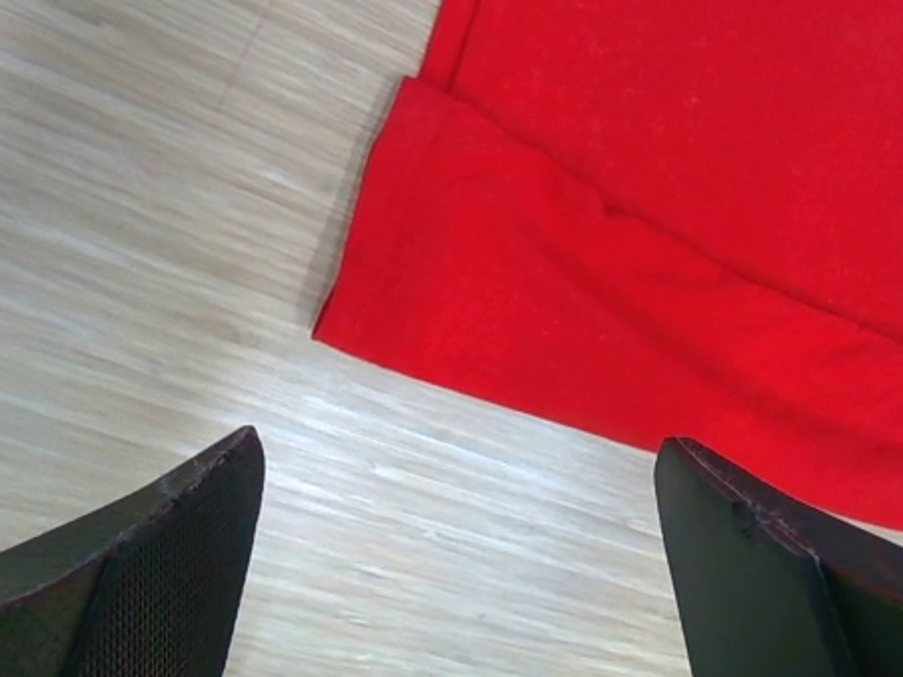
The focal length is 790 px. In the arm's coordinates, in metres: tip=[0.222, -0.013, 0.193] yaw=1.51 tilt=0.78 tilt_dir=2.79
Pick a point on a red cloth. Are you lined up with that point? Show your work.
Red cloth: at (742, 168)
Spot straight below the gripper: (349, 339)
Offset right in the image: about 0.181 m
Offset up in the image: about 0.073 m
Image right, in the arm's axes = (cos(yaw), sin(yaw)) = (cos(1.51), sin(1.51)) = (0.061, 0.998)
Image up, in the arm's axes = (-sin(yaw), cos(yaw)) = (-0.998, 0.061)
Move = offset right * image right + offset up * image up = 0.181 * (0.061, 0.998) + 0.073 * (-0.998, 0.061) = (-0.062, 0.185) m
New position = tip + move = (0.222, -0.013) + (-0.062, 0.185) = (0.160, 0.172) m
Length of the move = sqrt((-0.062)^2 + 0.185^2) = 0.195 m
Lined up (within 0.02 m)? 0.195 >= 0.02, so no
